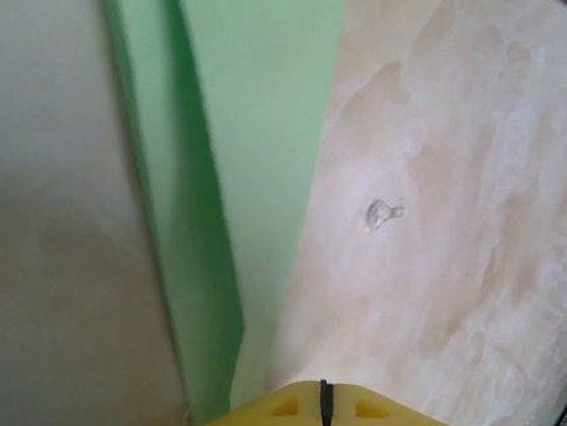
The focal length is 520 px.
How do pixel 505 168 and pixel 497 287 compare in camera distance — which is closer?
pixel 505 168

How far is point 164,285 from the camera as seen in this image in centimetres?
7.4

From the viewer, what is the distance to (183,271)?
76mm

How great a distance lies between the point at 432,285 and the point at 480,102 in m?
0.05

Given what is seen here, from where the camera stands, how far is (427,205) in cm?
12.5

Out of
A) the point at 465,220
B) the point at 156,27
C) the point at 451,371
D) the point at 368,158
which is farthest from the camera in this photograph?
the point at 451,371

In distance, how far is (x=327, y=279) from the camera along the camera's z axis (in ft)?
0.34

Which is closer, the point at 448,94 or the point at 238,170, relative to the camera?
the point at 238,170

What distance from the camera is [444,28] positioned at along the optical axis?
0.363 ft

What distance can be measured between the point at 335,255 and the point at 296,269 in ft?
0.04

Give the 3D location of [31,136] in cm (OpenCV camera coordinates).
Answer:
(-2.7, -0.8, 5.7)

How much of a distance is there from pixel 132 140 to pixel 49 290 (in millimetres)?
20

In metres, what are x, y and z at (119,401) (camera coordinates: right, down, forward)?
(-0.023, 0.026, 0.074)

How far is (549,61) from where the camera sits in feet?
0.53

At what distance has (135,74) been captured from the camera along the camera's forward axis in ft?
0.21

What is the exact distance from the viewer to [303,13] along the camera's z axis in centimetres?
8.0

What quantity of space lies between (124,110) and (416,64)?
0.215ft

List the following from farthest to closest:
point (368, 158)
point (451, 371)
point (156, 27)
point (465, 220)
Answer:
1. point (451, 371)
2. point (465, 220)
3. point (368, 158)
4. point (156, 27)

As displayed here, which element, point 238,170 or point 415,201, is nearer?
point 238,170

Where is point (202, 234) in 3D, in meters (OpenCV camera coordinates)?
(-0.012, 0.003, 0.077)

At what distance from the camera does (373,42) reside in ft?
0.31

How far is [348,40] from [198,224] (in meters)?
0.04

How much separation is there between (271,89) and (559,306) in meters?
0.23
